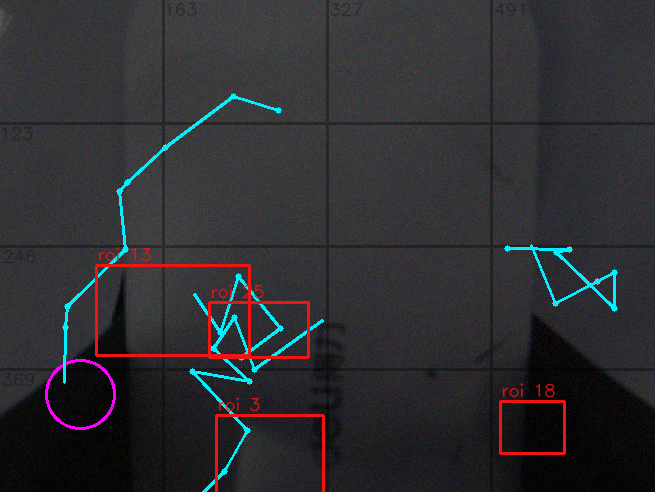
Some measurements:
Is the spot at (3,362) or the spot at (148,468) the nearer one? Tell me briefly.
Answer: Should be the spot at (148,468).
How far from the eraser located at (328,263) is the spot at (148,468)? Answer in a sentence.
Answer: I'd say 4.2 centimeters.
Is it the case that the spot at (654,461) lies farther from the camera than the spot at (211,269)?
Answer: Nope.
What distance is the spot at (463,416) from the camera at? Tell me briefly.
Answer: Roughly 9.9 centimeters from the viewpoint.
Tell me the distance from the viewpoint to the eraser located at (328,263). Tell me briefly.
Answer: Roughly 9.6 centimeters from the viewpoint.
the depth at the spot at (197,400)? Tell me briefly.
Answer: Maybe 9.9 centimeters.
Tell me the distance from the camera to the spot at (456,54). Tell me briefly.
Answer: Roughly 9.3 centimeters.
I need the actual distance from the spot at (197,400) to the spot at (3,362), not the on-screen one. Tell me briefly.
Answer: About 7.6 centimeters.
